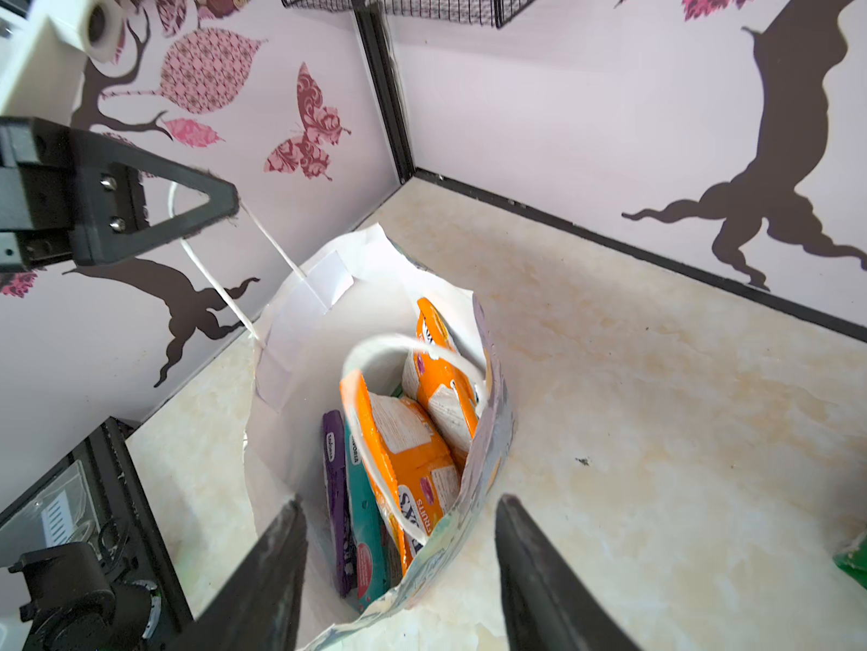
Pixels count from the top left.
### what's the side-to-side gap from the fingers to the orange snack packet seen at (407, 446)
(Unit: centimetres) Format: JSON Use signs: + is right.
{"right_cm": 1.0}

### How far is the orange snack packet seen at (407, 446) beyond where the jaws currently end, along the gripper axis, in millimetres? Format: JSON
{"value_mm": 139}

